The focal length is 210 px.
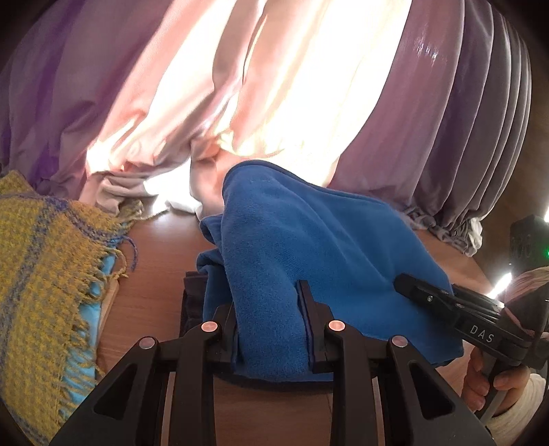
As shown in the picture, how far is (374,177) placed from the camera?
0.459 metres

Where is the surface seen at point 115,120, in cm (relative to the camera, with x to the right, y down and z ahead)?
(-26.6, -18.9, 24.6)

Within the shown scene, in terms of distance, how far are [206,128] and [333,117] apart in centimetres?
20.8

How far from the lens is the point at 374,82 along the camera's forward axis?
0.262m

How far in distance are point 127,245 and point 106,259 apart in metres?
0.058

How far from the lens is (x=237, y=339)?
7.5 centimetres

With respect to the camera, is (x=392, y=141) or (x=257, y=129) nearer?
(x=257, y=129)

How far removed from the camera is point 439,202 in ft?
1.834

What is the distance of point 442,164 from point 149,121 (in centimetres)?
75.5

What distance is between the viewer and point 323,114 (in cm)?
31.3

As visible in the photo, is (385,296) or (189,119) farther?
(189,119)

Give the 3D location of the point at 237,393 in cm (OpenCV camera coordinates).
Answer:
(-3.8, 18.0, 18.0)

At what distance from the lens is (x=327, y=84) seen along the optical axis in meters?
0.286

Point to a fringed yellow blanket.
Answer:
(45, 261)

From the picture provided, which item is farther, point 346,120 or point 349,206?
point 346,120

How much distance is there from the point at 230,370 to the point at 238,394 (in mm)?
176

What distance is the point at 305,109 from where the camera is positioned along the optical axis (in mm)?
314

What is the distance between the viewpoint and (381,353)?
0.061 m
